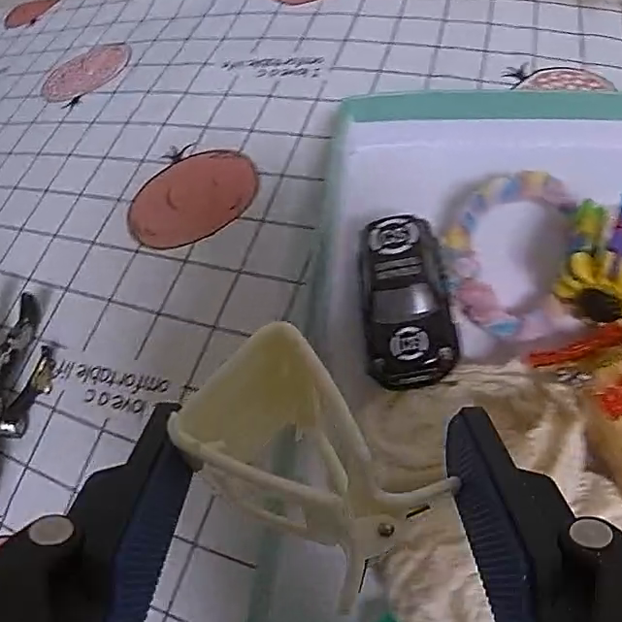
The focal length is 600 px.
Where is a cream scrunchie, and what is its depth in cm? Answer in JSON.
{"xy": [429, 576], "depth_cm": 14.0}
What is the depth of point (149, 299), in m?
0.27
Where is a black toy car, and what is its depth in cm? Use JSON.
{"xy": [408, 322], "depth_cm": 20.0}
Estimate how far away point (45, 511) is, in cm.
21.3
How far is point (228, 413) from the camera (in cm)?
10.6
